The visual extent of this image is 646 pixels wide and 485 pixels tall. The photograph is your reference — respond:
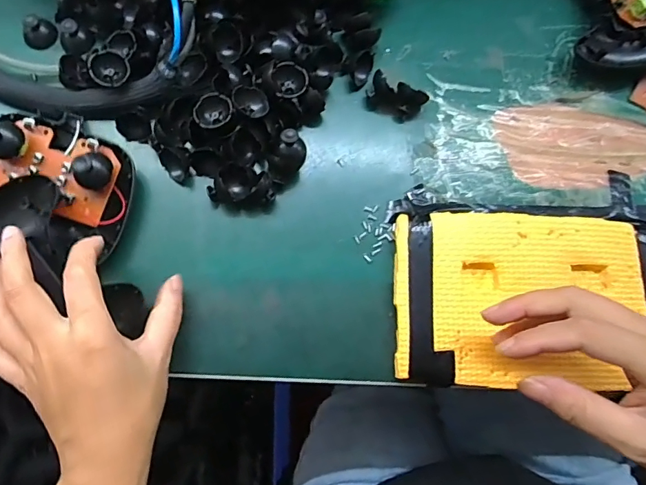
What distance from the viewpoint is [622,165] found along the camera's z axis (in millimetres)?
378

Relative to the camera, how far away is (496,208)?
35.9cm

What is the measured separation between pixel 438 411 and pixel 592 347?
27.8 cm

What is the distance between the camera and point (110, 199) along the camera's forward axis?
0.311m

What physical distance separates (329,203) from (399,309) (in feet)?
0.307

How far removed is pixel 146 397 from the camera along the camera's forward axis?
24.9cm

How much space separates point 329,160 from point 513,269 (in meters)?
0.155

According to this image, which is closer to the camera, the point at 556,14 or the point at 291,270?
the point at 291,270

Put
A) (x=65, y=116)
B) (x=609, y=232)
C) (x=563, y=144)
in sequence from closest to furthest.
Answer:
(x=65, y=116), (x=609, y=232), (x=563, y=144)

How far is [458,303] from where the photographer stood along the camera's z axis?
32.0cm

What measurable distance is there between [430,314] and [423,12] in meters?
0.258

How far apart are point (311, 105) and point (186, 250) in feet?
0.470

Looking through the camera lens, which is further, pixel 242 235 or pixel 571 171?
pixel 571 171

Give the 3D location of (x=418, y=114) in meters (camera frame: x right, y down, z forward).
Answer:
(0.075, -0.103, 0.367)

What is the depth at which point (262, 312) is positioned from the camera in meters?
0.318

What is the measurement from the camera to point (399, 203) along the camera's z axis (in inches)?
13.70

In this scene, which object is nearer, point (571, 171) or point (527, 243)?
point (527, 243)

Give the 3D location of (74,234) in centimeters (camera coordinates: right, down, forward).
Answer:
(-17.7, -0.6, 30.5)

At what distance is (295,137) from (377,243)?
9.9cm

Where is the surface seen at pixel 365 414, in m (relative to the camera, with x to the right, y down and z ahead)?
(0.041, 0.179, 0.480)

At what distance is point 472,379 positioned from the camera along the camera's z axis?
312 millimetres

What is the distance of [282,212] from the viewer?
34.1cm

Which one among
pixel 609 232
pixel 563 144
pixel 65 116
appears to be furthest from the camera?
pixel 563 144
